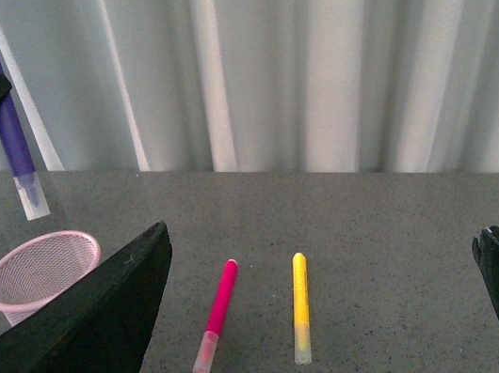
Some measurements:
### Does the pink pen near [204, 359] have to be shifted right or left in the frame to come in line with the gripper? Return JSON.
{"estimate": "right"}

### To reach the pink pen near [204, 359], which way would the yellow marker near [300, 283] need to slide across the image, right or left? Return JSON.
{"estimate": "left"}

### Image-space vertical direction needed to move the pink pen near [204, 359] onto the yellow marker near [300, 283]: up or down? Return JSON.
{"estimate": "up"}

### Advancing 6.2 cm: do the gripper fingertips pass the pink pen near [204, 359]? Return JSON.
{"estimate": false}

